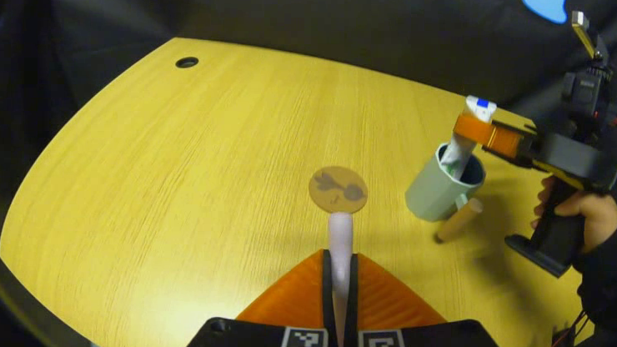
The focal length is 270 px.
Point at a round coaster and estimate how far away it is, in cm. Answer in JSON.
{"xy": [334, 187], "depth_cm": 37.7}
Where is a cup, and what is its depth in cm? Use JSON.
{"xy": [438, 193], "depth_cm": 33.5}
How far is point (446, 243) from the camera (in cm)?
35.0
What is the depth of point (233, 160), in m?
0.365
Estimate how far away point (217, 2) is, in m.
0.500
